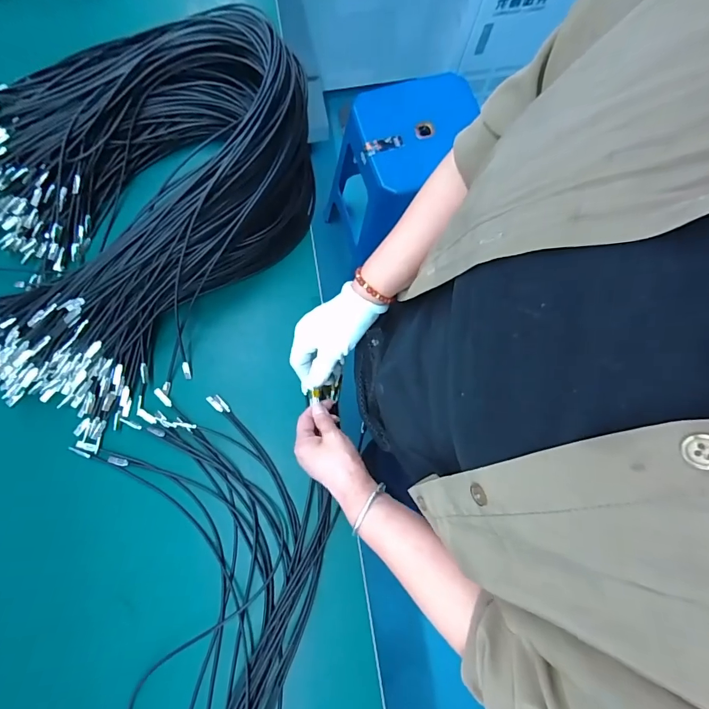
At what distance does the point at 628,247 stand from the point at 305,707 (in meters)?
0.573

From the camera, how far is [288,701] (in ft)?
1.497

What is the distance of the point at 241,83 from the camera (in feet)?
1.845

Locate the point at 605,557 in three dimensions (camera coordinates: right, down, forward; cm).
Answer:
(9.3, 7.7, 16.0)

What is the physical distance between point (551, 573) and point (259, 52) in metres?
0.643

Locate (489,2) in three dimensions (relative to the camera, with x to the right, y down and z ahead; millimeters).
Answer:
(348, -937, 1171)

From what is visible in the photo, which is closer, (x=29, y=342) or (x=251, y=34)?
(x=29, y=342)

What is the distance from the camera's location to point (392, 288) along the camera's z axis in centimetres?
40.2

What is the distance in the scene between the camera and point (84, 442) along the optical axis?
0.473m

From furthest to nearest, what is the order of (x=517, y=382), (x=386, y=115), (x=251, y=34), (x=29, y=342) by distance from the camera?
(x=386, y=115) > (x=251, y=34) > (x=29, y=342) > (x=517, y=382)

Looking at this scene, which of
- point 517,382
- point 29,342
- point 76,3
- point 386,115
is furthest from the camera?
point 386,115

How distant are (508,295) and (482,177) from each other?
87 mm

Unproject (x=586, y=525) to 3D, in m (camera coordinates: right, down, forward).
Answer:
(0.088, 0.066, 0.163)

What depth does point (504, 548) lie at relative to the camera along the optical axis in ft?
0.691

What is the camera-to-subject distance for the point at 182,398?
0.506 meters

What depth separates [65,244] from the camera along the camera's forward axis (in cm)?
53.1

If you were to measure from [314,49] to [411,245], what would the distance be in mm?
1284

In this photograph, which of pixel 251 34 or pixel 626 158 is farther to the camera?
pixel 251 34

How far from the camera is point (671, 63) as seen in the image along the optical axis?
164 mm

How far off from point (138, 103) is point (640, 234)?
25.50 inches

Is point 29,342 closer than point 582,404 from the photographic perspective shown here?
No

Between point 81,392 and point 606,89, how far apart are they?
1.850 feet

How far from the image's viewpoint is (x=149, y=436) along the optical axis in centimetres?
48.2
